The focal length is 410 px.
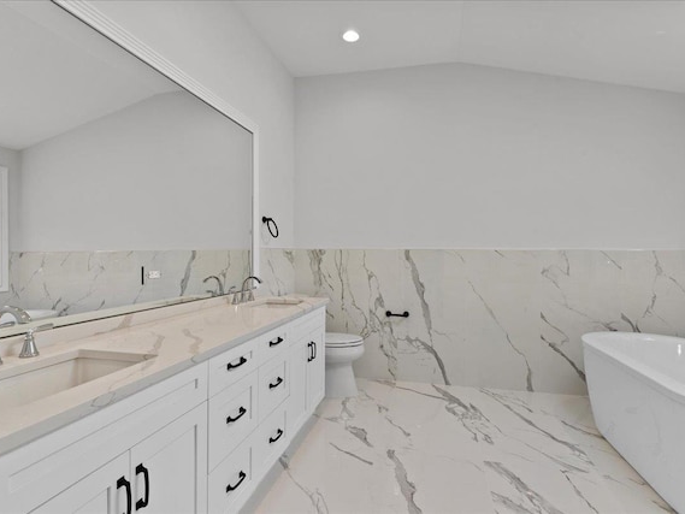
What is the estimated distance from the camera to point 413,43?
3233mm

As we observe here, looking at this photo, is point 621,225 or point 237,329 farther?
point 621,225

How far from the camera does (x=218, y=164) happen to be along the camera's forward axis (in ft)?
8.67

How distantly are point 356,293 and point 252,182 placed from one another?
4.54 feet

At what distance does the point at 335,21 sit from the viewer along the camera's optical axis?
2925 millimetres

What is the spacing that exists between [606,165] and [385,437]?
2729 millimetres

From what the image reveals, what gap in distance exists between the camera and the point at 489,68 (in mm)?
3456

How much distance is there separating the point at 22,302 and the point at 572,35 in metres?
3.38

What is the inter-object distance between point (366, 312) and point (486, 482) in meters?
1.81

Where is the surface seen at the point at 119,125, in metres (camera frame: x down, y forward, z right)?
(-0.60, 1.87, -1.01)

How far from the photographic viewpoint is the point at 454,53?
3.37 metres

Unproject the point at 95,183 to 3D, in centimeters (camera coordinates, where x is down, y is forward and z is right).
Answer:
(-31, 172, -104)

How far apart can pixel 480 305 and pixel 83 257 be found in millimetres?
2915

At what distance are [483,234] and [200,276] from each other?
7.64 ft

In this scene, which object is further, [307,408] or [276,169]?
[276,169]

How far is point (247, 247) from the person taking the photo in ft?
9.73

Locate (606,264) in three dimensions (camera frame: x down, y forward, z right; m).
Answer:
(0.06, 3.26, 2.13)

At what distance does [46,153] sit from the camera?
4.96ft

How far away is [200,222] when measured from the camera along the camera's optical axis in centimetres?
248

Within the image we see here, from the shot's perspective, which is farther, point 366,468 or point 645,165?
point 645,165

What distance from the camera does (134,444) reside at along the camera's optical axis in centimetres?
113

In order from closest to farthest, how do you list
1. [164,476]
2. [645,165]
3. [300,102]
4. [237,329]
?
1. [164,476]
2. [237,329]
3. [645,165]
4. [300,102]

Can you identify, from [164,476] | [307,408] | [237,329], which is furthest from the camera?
[307,408]
